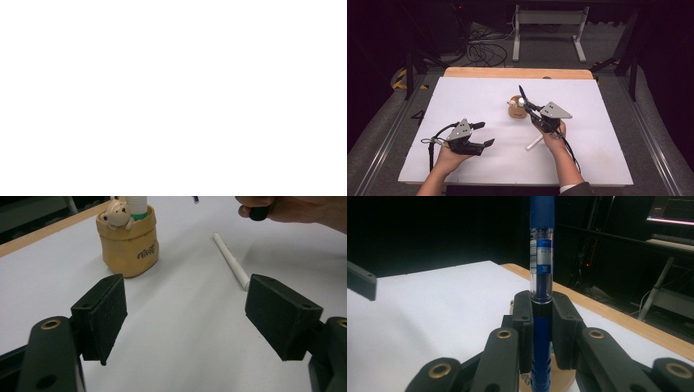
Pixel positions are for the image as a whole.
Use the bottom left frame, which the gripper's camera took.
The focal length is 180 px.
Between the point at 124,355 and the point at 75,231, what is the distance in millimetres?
310

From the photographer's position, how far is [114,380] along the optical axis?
6.40 inches

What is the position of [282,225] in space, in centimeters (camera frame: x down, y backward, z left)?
(-14.0, -36.1, -22.4)

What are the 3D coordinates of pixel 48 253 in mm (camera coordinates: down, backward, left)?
(-72, -312, 221)

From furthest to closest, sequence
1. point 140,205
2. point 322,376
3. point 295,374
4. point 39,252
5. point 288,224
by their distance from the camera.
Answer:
point 288,224 > point 39,252 > point 140,205 > point 295,374 > point 322,376

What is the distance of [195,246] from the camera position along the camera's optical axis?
0.316 meters

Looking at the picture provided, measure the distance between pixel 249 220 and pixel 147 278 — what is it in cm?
27.5

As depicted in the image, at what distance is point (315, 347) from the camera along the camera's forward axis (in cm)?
7.3

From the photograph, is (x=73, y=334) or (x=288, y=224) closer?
(x=73, y=334)

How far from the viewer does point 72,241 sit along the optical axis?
34.0cm

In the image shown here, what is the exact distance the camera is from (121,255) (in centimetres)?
23.4

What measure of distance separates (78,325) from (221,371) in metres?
0.138

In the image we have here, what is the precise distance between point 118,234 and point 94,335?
0.554 feet

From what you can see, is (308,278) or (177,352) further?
(308,278)

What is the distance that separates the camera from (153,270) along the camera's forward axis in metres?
0.274

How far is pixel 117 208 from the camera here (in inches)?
7.46

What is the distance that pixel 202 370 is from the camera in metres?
0.167
